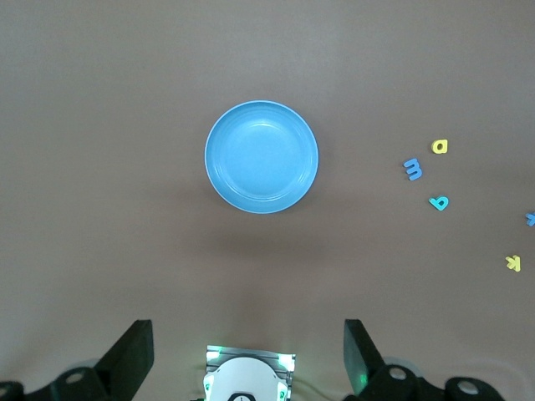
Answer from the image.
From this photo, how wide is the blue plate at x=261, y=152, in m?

0.197 m

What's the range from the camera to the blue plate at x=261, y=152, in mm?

581 mm

